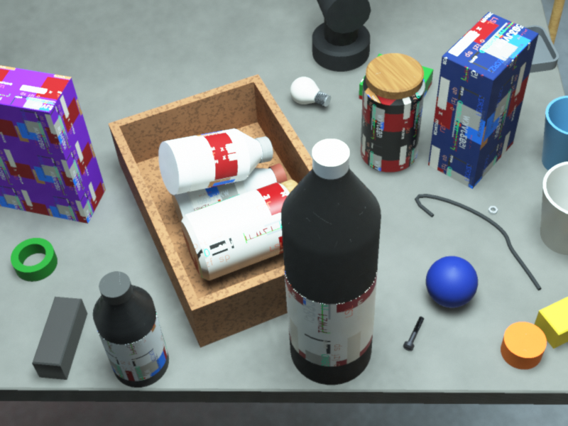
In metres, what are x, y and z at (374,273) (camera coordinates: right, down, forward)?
(0.083, 0.056, 0.802)

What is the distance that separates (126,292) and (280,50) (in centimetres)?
55.2

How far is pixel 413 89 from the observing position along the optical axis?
3.272 feet

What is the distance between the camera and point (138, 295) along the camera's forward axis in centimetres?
84.9

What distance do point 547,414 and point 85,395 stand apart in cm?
126.0

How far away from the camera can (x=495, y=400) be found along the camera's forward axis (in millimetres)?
920

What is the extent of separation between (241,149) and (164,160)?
0.291 ft

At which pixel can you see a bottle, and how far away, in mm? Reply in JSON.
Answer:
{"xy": [130, 331], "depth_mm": 844}

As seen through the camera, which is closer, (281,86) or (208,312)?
(208,312)

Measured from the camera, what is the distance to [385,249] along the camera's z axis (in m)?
1.026

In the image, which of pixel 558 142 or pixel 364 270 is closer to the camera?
pixel 364 270

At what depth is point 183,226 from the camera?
3.221 ft

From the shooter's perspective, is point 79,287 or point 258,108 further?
point 258,108

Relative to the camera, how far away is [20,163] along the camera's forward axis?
1008mm

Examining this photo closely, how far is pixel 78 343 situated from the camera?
0.961 metres

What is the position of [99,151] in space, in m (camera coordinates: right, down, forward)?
(-0.243, -0.081, 1.145)

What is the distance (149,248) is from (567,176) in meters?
0.494

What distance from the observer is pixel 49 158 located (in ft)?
3.233
